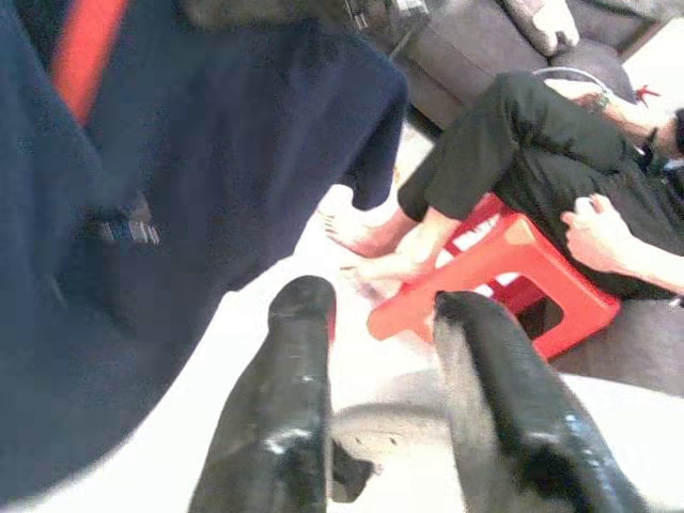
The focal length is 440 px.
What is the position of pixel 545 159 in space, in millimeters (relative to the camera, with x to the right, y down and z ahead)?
(382, -186, 828)

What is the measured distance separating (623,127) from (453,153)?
35.0 centimetres

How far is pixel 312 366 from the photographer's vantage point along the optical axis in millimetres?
67

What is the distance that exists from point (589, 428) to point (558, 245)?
2.873 feet

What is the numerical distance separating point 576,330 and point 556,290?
10.4 centimetres

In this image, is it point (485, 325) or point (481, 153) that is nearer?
point (485, 325)

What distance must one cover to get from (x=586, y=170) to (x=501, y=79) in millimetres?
237

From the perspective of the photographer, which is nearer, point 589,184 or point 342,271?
point 589,184

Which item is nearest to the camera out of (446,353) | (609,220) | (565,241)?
(446,353)

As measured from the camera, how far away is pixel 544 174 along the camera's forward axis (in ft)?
2.72

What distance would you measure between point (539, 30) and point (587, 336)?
957mm

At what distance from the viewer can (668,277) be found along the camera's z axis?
694 mm

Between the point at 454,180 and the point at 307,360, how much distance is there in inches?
33.91

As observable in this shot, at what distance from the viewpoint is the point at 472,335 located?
0.08 metres

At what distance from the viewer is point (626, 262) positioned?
71.2 cm

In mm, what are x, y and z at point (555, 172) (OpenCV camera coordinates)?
(398, -160, 824)

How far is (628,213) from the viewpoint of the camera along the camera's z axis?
0.81 meters

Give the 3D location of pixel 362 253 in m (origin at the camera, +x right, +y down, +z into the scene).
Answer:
(0.044, -0.007, 1.140)

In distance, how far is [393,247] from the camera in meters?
1.09

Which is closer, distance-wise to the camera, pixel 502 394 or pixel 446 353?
pixel 502 394

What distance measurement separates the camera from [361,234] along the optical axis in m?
1.11

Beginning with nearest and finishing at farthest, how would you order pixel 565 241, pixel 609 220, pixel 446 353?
pixel 446 353 → pixel 609 220 → pixel 565 241

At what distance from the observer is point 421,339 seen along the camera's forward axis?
3.735ft
